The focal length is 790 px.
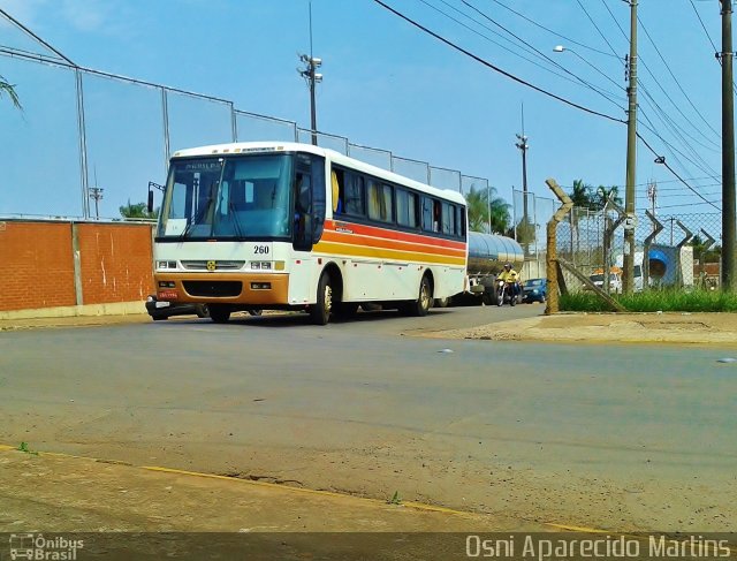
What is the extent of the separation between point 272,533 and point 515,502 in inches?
64.6

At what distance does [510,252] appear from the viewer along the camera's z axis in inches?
1545

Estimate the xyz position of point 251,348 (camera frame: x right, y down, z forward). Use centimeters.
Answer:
(-174, 101, 1174)

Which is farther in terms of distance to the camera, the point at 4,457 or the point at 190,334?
the point at 190,334

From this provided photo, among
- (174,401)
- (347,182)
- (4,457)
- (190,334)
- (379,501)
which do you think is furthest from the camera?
(347,182)

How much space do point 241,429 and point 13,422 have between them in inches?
88.9

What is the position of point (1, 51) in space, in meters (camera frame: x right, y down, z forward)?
(-11.75, -7.34, 25.20)

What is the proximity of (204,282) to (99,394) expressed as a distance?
728 centimetres

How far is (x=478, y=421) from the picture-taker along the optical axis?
7215 millimetres

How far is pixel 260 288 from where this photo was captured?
50.0ft

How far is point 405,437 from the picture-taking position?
6.75 meters

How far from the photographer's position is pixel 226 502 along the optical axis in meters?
5.28

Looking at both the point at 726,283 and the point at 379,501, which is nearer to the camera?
the point at 379,501

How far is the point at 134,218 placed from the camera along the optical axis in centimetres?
2897

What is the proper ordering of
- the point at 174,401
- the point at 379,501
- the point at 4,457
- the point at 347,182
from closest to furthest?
the point at 379,501 → the point at 4,457 → the point at 174,401 → the point at 347,182

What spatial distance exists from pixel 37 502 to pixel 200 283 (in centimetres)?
1052

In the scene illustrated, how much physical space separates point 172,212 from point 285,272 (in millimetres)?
2751

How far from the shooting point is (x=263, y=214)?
603 inches

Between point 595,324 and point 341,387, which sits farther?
point 595,324

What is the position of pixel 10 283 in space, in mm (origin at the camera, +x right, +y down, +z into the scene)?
(-10867, 105, 23906)

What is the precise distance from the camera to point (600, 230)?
20094 millimetres

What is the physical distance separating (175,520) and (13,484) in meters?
1.50

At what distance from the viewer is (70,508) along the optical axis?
5.15m
